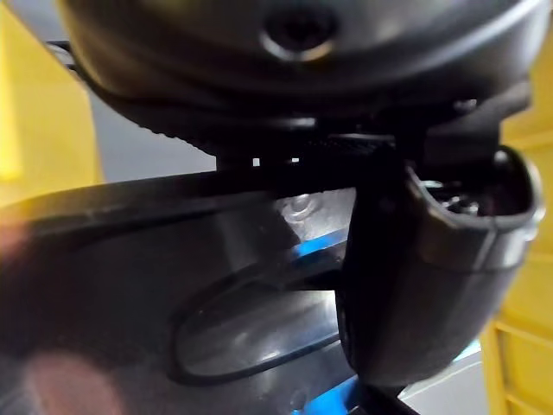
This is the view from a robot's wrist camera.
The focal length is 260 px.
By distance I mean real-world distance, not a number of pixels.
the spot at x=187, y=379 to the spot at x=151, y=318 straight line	31 millimeters
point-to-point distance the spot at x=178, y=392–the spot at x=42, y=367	41 millimeters
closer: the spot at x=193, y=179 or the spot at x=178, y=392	The spot at x=193, y=179
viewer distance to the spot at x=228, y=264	79 millimeters
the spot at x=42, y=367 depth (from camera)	70 millimeters
